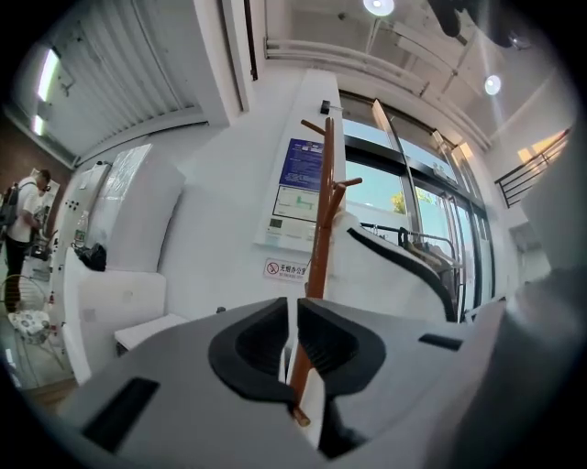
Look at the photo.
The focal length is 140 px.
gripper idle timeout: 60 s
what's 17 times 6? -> It's 102.
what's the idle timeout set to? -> The idle timeout is set to 60 s.
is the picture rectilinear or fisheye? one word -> Fisheye
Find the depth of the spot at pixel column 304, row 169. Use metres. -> about 0.885 metres
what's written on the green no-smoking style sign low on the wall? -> That sign is white and red, not green.
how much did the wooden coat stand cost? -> Can't tell from a photo.
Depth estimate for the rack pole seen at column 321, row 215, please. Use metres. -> about 0.275 metres
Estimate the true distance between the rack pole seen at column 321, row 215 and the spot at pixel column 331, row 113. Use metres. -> about 1.512 metres
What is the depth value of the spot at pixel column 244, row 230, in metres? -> about 0.782 metres
